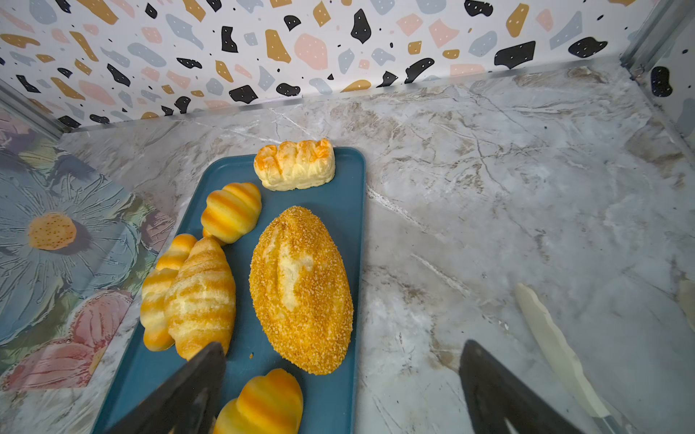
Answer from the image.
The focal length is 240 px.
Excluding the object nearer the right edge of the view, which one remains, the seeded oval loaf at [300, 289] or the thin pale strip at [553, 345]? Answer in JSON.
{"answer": "the seeded oval loaf"}
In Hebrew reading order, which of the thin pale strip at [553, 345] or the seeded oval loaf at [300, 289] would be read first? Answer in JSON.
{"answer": "the thin pale strip"}
